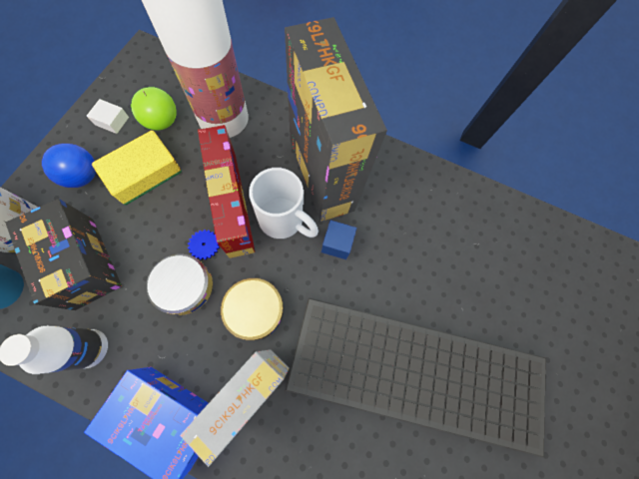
**Check which of the box at (235, 405) and point (27, 6) is farther from the camera.**
Point (27, 6)

**Can you tell how far the ball at (68, 166) is from the camera?**
48.2 cm

**quick q: point (215, 37) under 30 cm from the cam? (Y/N)**
N

**Now find how far point (146, 21) is from the can at (179, 284).**
187.3 cm

**Which has the lower depth value, the can at (179, 284) or point (58, 89)?**
The can at (179, 284)

**Estimate the camera's range to point (326, 394).**
44.9 cm

